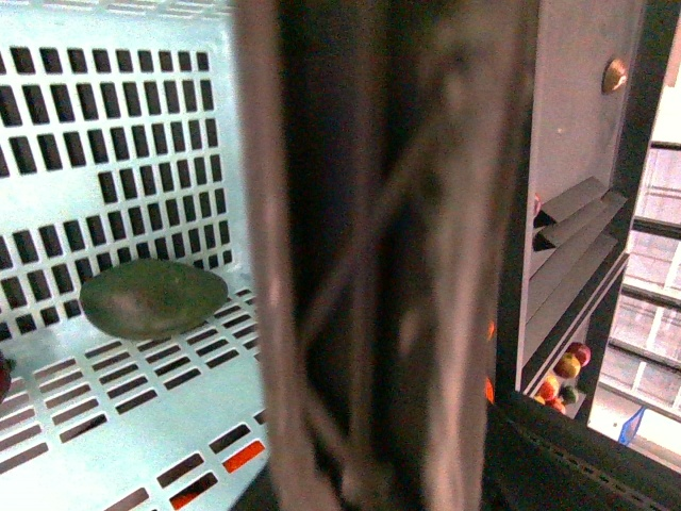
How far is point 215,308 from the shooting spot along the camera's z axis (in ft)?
1.061

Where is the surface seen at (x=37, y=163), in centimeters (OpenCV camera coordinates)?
(-17.9, -5.8, 24.9)

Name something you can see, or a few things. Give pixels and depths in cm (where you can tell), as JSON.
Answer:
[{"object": "blurred band", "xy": [372, 257]}, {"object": "dark green avocado", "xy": [154, 301], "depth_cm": 28.3}]

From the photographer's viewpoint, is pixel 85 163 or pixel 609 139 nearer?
pixel 85 163

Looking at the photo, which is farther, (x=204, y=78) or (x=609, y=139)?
(x=609, y=139)

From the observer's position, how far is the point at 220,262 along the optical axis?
1.174ft

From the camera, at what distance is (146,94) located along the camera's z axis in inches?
11.04

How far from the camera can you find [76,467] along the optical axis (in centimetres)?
22.0

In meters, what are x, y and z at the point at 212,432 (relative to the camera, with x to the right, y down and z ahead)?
(-0.074, 0.099, 0.246)

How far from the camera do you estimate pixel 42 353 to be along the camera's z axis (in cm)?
27.5

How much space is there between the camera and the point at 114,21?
25.6cm

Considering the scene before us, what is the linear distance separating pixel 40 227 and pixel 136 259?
0.208 feet

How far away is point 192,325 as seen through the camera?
0.308m

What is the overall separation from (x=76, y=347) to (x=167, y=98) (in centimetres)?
18.3

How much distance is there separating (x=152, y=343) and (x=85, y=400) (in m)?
0.058

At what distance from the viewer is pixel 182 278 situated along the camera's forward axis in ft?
0.971

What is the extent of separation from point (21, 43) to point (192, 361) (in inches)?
8.27

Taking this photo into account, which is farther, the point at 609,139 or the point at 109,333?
the point at 609,139
